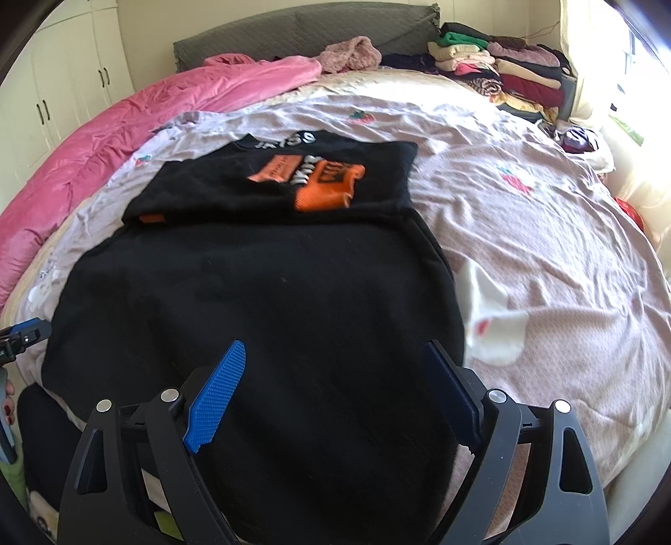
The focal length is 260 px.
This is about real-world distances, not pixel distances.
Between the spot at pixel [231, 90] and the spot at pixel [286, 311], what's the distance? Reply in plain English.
Approximately 93.7 centimetres.
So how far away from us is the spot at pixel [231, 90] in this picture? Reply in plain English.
Depth: 70.2 centimetres.
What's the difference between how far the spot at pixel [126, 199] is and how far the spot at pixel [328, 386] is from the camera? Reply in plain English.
Close to 20.8 centimetres.
